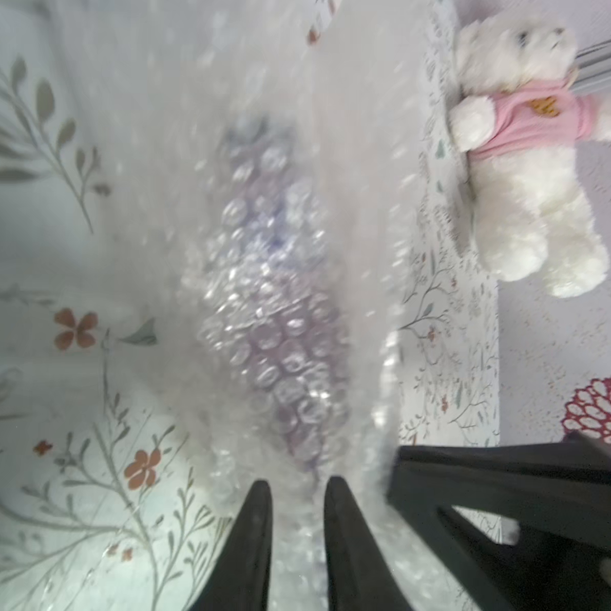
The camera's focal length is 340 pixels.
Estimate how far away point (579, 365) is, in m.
0.540
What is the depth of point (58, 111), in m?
0.094
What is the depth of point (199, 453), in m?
0.121
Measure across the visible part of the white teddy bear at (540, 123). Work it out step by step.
True size ≈ 25.2 cm
Edge pixels: (499, 279), (566, 29)
Size in the image = √((566 − 499)² + (279 − 29)²) = 259 px
